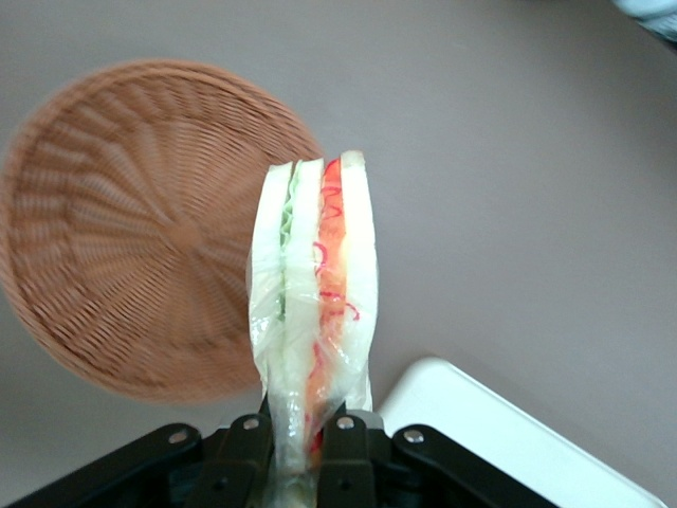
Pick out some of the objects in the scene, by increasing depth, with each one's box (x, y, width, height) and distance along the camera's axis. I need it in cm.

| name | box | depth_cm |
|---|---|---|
| brown wicker basket | [0, 60, 321, 342] | 37.8 |
| white rectangular board | [379, 358, 287, 150] | 43.8 |

